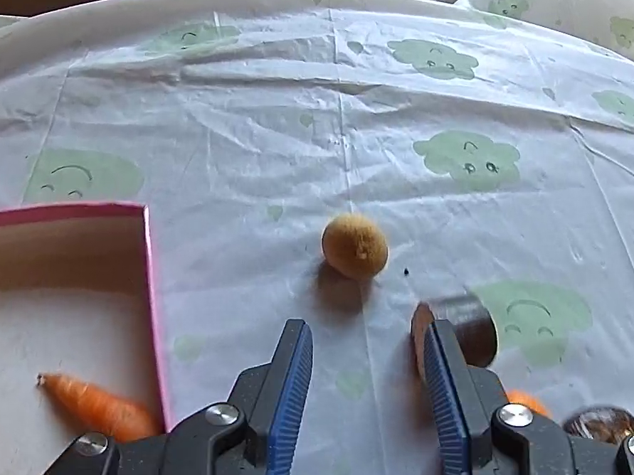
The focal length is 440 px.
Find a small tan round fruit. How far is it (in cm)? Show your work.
Pixel: (354, 247)
Edge pixels: (326, 226), (384, 265)
Apparent span = √((384 - 326)² + (265 - 226)²) = 70 px
Actual span ≈ 2.9 cm
Depth = focal length · actual span / apparent span = 440 · 2.9 / 70 = 18.2 cm
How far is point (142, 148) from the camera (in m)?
0.200
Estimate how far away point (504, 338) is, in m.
0.186
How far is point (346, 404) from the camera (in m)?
0.157
